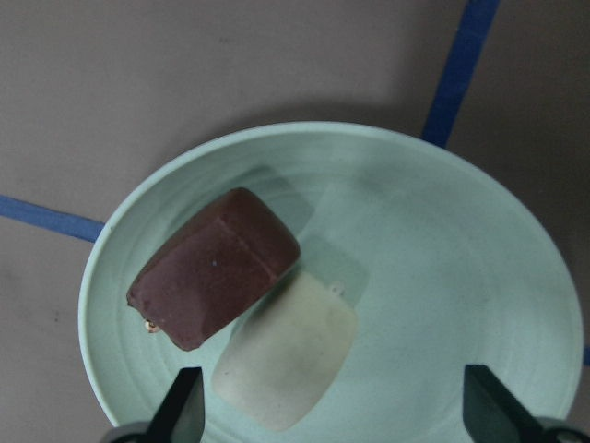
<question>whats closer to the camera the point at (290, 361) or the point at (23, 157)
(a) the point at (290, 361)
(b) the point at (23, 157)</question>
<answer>(a) the point at (290, 361)</answer>
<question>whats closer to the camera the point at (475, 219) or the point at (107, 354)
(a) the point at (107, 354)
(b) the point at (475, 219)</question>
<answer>(b) the point at (475, 219)</answer>
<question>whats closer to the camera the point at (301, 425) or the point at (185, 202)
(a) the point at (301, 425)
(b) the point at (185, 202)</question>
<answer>(b) the point at (185, 202)</answer>
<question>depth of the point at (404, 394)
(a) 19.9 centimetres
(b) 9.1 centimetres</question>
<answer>(a) 19.9 centimetres</answer>
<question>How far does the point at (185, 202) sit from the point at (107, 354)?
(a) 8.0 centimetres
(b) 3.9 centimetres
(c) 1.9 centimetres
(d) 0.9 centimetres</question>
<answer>(a) 8.0 centimetres</answer>
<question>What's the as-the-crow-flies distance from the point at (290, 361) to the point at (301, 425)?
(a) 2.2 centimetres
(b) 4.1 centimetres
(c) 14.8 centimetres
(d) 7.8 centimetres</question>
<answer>(d) 7.8 centimetres</answer>
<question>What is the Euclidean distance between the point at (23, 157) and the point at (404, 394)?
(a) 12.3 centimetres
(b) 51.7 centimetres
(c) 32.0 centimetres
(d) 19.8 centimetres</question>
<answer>(d) 19.8 centimetres</answer>
